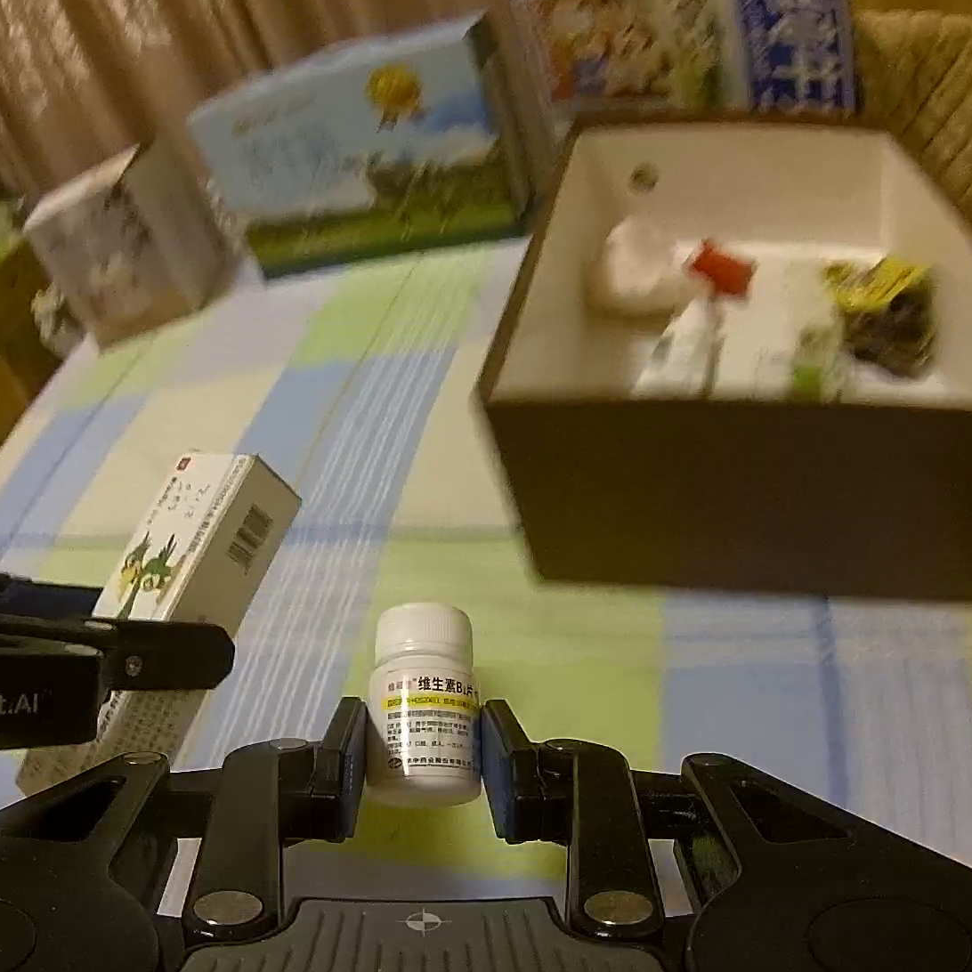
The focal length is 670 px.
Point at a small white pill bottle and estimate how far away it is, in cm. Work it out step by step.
Pixel: (421, 762)
Edge pixels: (369, 706), (479, 703)
Span in pixels = √((479 − 369)² + (706 − 703)²) = 110 px
Actual span ≈ 2.3 cm
Distance = focal length × actual span / span in pixels = 670 × 2.3 / 110 = 14.0 cm
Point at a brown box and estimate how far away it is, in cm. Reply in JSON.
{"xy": [930, 489], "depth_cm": 19.2}
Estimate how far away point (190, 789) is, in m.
0.086
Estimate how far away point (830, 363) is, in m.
0.305
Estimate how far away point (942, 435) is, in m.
0.173
